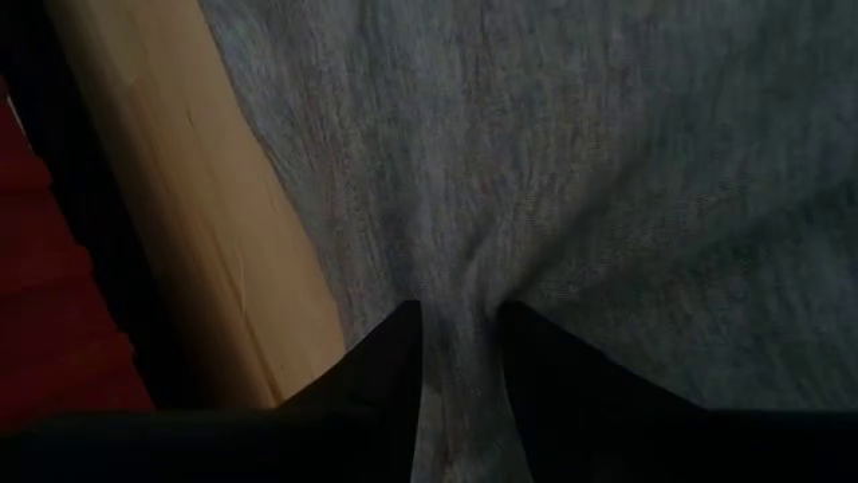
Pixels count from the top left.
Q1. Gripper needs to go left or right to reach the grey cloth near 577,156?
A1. right

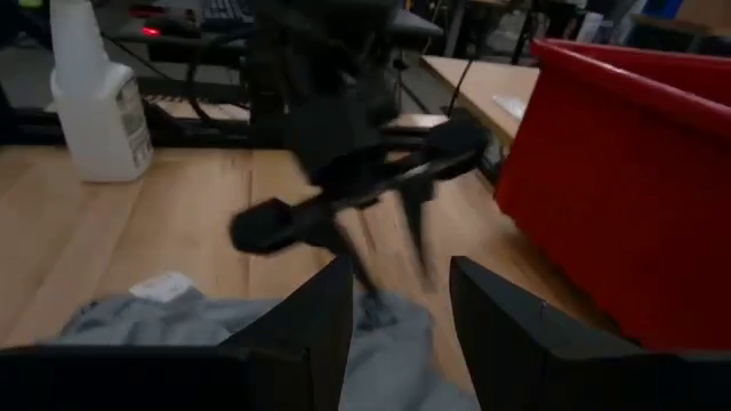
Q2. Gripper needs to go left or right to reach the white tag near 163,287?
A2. left

